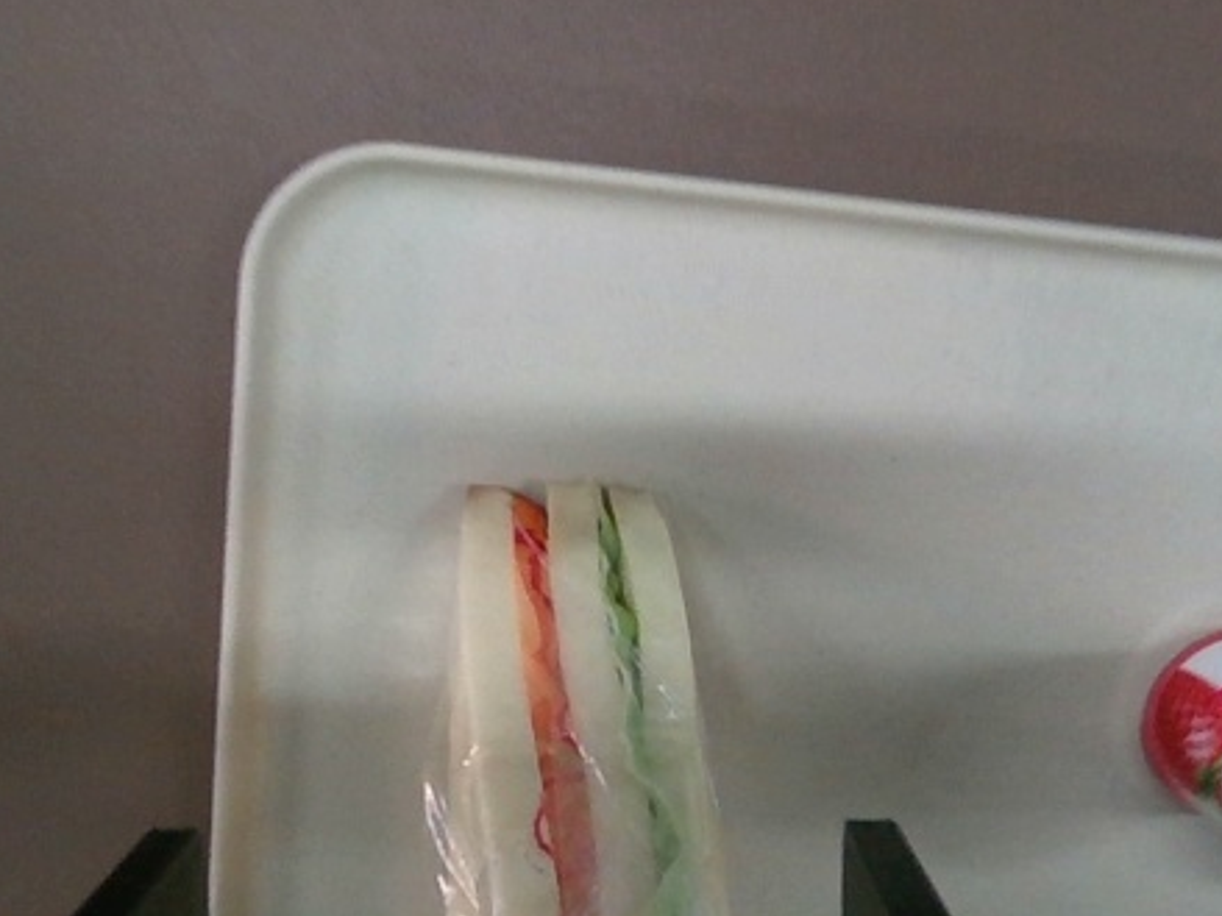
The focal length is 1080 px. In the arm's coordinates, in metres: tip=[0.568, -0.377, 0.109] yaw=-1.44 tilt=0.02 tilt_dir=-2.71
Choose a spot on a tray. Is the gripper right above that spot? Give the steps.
Tray: pixel (958, 455)
Where the gripper would land: (534, 651)
Gap right in the image ≈ 0.103 m
Gap up in the image ≈ 0.029 m
Image right, in the arm's axes = (cos(yaw), sin(yaw)) = (cos(-1.44), sin(-1.44)) = (0.130, -0.991)
Image up, in the arm's axes = (-sin(yaw), cos(yaw)) = (0.991, 0.130)
Move = gap right * image right + gap up * image up = 0.103 * (0.130, -0.991) + 0.029 * (0.991, 0.130) = (0.042, -0.098) m
Goal = tip + move = (0.568, -0.377) + (0.042, -0.098) = (0.610, -0.475) m
Length of the move = sqrt(0.042^2 + (-0.098)^2) = 0.107 m
Lined up (within 0.02 m)? 0.107 >= 0.02, so no
